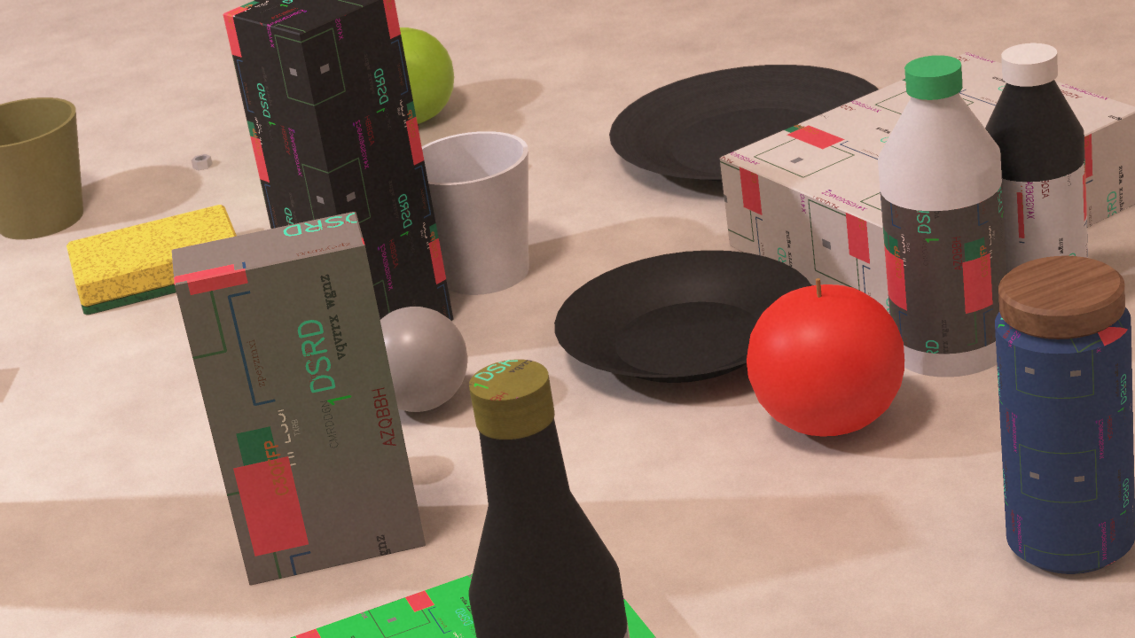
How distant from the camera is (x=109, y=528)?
1212 millimetres

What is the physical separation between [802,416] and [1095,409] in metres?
0.195

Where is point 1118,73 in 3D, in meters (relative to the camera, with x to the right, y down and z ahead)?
(0.390, -0.174, 1.565)

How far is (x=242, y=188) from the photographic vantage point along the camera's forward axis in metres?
1.599

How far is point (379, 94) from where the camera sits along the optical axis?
128.4cm

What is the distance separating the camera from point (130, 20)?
1.962m

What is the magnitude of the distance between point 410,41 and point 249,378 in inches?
23.03

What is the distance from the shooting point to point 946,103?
117.5cm

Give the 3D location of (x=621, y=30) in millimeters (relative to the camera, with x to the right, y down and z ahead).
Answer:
(43, -232, 1774)

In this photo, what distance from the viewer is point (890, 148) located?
3.918 feet

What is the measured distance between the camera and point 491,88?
1703mm

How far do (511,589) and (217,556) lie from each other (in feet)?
1.215

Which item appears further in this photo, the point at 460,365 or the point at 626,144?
the point at 626,144

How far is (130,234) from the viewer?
4.902 ft

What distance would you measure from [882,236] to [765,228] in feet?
0.378

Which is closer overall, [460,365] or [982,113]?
[460,365]

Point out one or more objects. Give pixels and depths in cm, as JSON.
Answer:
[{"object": "box", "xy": [299, 396], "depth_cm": 110.0}, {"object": "nut", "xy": [201, 162], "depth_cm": 163.7}]

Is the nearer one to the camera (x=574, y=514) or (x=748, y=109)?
(x=574, y=514)
